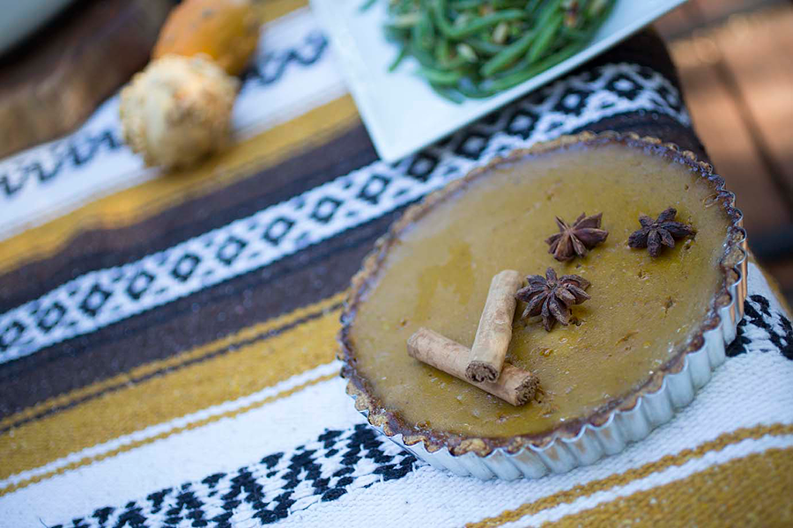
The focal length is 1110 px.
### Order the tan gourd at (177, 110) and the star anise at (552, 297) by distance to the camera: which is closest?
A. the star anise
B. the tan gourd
A. the star anise

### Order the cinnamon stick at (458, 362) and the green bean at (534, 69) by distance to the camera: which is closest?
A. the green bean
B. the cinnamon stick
B. the cinnamon stick

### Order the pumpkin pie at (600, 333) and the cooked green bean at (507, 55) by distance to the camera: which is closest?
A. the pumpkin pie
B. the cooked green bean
A. the pumpkin pie

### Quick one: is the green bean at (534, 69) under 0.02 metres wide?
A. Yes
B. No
A. Yes

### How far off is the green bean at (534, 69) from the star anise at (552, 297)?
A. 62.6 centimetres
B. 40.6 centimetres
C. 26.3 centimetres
C. 26.3 centimetres

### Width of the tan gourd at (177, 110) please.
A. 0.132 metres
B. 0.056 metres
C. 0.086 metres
C. 0.086 metres

